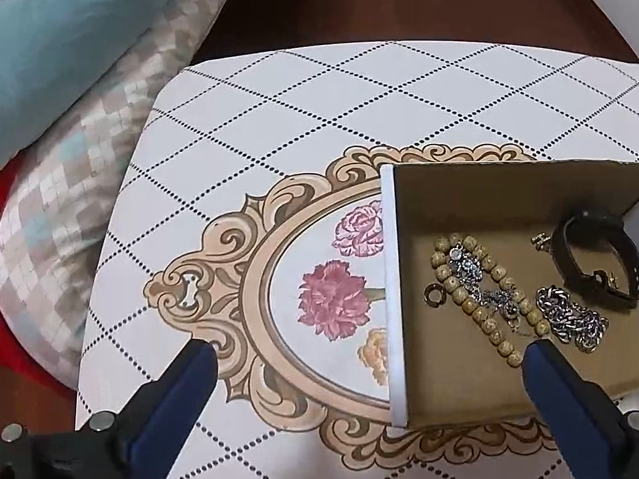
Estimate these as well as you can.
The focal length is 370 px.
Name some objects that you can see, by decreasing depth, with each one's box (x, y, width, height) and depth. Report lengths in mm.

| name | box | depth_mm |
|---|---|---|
| beaded bracelet | [430, 233, 121, 135] | 217 |
| silver chain | [448, 246, 71, 85] | 216 |
| silver chain | [535, 285, 74, 68] | 197 |

